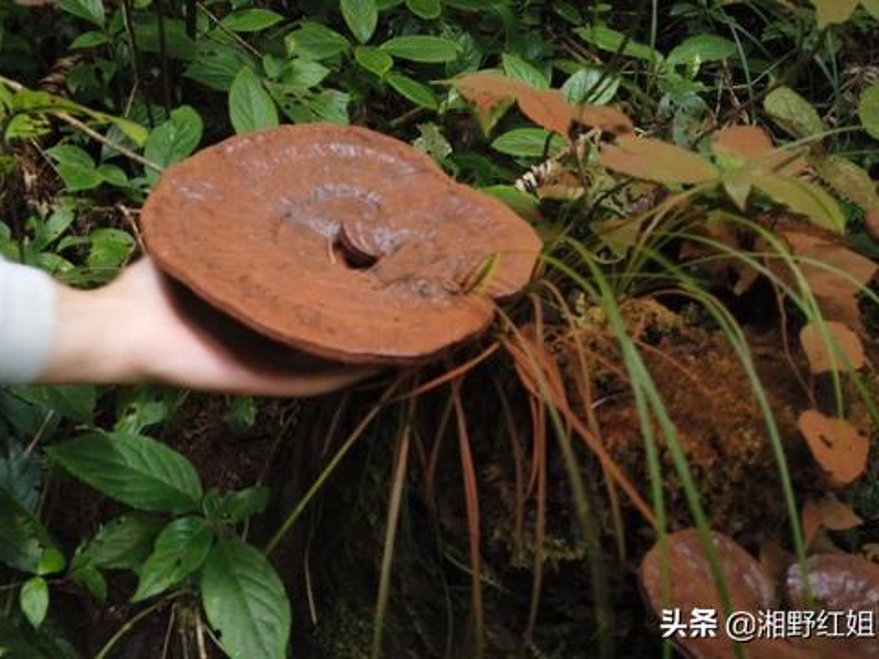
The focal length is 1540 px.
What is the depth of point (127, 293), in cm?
85.9
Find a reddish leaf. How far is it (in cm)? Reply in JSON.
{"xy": [656, 162], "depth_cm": 87.4}
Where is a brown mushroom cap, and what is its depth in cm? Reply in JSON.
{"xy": [337, 242], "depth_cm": 89.6}
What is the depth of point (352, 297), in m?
0.84
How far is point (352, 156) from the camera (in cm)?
94.2
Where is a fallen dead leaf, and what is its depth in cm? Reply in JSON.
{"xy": [835, 445], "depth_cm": 85.5}
